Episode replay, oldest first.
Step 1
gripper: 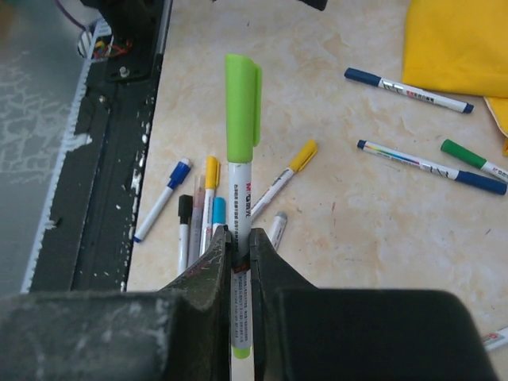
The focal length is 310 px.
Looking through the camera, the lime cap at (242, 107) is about 12cm away.
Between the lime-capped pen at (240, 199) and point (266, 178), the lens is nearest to the lime-capped pen at (240, 199).
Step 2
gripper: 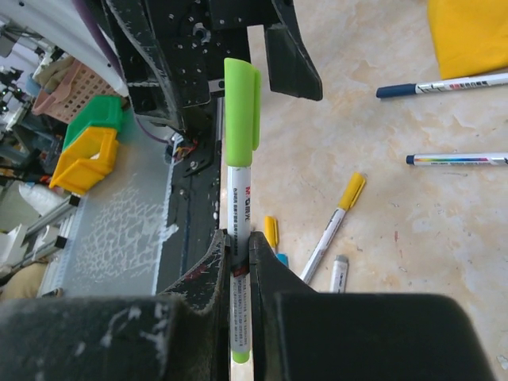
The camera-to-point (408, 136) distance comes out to 31cm.
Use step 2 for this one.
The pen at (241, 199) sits 13cm from the camera.
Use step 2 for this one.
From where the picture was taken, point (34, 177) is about 321cm away.
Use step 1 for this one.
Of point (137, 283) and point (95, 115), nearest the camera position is point (137, 283).
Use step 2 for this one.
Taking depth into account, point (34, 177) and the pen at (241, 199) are 383cm apart.
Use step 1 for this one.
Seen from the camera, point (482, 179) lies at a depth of 29cm.
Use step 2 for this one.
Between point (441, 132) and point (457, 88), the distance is 5cm.
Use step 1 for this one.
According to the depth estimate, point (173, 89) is 43cm from the camera.
